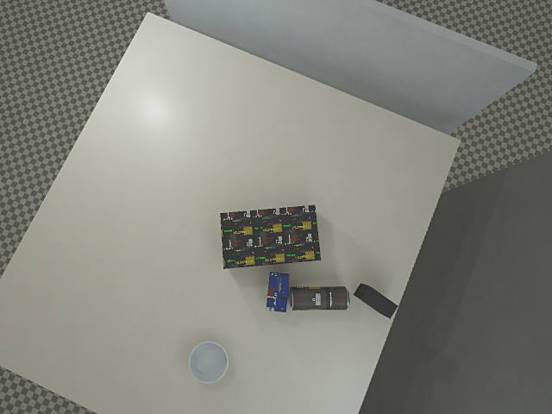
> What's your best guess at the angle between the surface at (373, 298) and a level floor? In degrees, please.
about 1 degree
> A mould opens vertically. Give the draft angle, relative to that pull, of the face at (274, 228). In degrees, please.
about 90 degrees
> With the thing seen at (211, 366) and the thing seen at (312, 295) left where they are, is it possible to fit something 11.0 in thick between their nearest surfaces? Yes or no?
no
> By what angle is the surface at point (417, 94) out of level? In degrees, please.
about 90 degrees
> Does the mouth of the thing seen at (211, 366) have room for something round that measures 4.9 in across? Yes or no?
no
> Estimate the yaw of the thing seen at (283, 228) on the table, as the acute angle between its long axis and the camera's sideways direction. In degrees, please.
about 5 degrees
